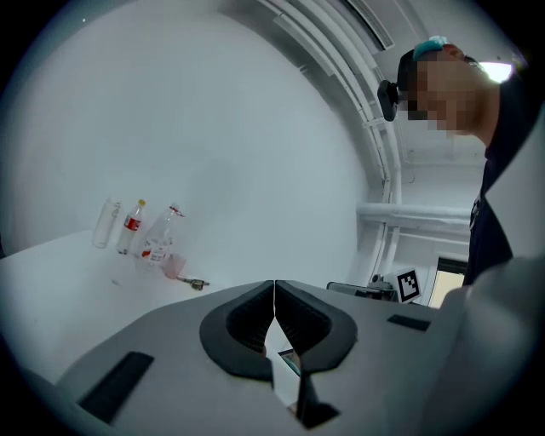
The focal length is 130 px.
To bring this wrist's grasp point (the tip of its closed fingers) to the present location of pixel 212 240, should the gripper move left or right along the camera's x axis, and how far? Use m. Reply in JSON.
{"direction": "left", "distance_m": 0.314}

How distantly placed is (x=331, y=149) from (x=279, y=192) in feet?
2.692

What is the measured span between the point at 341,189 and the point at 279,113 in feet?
3.129

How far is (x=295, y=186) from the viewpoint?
888 millimetres

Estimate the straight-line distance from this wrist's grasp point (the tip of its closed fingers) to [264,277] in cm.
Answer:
77.0

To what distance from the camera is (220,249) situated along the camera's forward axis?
0.619m

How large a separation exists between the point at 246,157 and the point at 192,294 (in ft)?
2.453

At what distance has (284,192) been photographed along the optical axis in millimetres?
836

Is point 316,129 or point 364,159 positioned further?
point 364,159

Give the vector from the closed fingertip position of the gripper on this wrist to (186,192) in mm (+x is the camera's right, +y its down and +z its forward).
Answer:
(-399, -165, 395)

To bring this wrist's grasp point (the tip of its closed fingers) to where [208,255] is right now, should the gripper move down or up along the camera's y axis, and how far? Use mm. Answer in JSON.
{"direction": "down", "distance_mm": 136}

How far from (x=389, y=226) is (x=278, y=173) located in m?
1.710

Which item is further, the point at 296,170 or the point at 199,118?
the point at 296,170

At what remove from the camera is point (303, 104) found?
35.28 inches

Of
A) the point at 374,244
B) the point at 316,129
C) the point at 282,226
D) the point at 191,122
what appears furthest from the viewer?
the point at 374,244

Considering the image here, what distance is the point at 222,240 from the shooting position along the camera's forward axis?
0.624m

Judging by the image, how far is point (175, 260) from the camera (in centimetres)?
47.6

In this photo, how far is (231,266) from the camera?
0.661 m

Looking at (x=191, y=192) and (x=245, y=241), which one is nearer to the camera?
(x=191, y=192)

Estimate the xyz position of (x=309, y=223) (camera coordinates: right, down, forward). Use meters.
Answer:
(0.279, 0.052, 1.003)

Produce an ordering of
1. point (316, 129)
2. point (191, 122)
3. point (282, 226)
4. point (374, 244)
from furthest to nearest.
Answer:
point (374, 244), point (316, 129), point (282, 226), point (191, 122)

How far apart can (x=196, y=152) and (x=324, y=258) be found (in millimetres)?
1299

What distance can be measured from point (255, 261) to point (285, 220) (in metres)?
0.323

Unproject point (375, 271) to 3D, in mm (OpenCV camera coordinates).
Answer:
(1265, 678, 1291)

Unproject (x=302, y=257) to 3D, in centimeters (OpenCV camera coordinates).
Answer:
(22.5, 32.5, 98.8)

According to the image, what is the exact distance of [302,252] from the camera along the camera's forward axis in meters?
0.984

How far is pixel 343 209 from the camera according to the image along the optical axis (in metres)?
1.336
